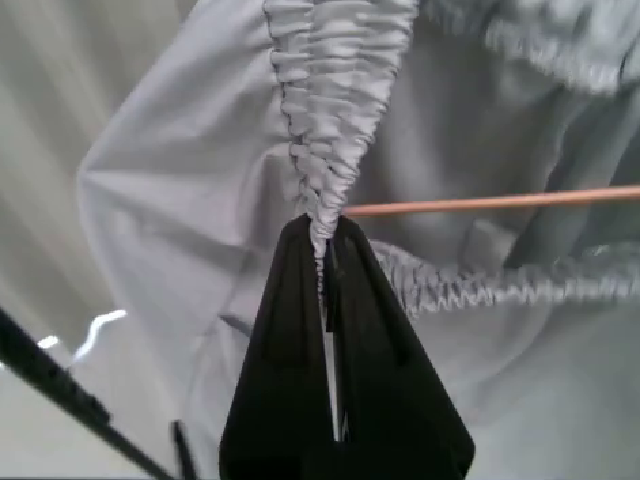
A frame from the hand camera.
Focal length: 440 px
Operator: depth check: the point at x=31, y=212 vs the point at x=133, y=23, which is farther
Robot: The farther one is the point at x=31, y=212.
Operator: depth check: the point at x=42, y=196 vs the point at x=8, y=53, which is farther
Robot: The farther one is the point at x=42, y=196.
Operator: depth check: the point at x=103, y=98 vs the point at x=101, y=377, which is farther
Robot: The farther one is the point at x=101, y=377.
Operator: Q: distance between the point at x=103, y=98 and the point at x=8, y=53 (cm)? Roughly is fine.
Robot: It comes to 19 cm.
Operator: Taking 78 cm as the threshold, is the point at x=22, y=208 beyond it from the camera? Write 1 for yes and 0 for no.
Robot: 1
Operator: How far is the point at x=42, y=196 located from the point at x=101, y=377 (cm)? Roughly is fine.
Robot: About 55 cm, straight-line.
